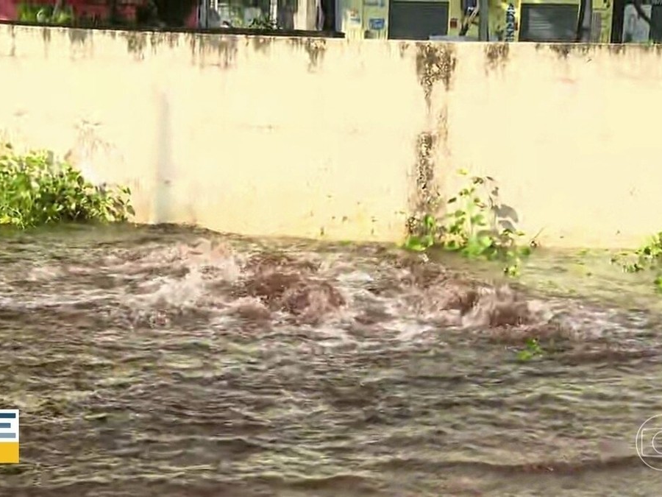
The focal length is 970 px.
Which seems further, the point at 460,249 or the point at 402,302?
the point at 460,249

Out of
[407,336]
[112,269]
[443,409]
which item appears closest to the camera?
[443,409]

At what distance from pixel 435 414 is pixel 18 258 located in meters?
3.64

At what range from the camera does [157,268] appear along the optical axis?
6678 millimetres

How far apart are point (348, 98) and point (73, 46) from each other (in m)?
2.27

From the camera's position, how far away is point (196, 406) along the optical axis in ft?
14.5

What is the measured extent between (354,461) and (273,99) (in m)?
4.19

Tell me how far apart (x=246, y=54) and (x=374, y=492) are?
15.3 feet

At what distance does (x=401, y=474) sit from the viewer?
12.6ft

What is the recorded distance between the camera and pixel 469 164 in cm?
738

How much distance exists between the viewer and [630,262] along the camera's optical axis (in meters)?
7.15

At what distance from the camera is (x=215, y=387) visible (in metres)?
4.66

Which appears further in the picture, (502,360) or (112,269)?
(112,269)

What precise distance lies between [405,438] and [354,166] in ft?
12.0

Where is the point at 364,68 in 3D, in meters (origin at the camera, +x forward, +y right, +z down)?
(7.41, 0.25, -1.37)

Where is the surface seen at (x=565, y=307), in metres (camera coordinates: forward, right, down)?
(6.12, 1.46, 0.37)

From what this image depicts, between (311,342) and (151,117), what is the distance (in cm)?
309

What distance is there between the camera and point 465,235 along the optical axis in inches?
292

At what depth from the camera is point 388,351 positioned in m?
5.31

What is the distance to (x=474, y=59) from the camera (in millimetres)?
7308

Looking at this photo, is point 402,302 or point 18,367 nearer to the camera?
point 18,367

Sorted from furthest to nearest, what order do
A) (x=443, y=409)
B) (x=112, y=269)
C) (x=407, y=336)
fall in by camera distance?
1. (x=112, y=269)
2. (x=407, y=336)
3. (x=443, y=409)

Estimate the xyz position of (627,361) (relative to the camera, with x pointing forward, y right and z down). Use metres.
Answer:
(5.24, 1.58, 0.60)
